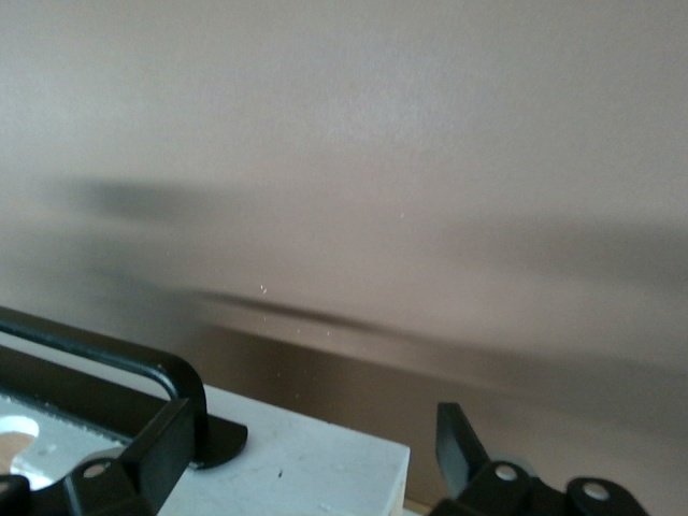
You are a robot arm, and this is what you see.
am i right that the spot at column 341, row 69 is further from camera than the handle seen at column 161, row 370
yes
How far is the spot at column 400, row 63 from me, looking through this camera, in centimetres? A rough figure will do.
about 25 cm
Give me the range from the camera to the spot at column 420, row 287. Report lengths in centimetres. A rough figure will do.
about 27 cm
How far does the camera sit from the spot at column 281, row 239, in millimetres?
about 305 mm
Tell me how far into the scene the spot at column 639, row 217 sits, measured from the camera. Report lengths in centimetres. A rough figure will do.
about 22 cm
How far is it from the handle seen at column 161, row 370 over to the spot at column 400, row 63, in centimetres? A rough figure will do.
about 21 cm
